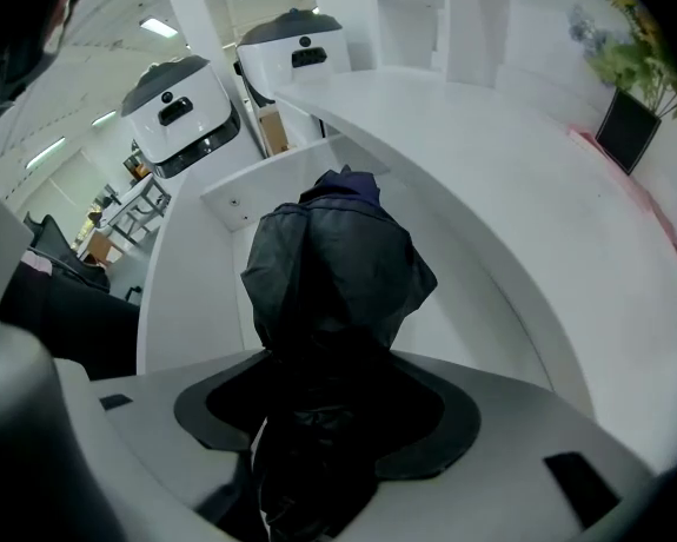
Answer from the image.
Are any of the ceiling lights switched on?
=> Yes, some of the ceiling lights are lit.
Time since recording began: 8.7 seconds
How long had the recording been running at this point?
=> The recording had been running for 8.7 seconds.
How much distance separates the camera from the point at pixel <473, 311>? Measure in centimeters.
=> 16.9
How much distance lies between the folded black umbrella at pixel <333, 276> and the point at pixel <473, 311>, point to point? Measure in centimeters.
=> 17.7
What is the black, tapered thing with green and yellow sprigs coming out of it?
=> A vase or plant pot
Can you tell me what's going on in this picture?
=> A gripper is holding a dark, folded fabric item over a white surface beside a curved white counter, with two white and dark grey machines and an office-like room behind.
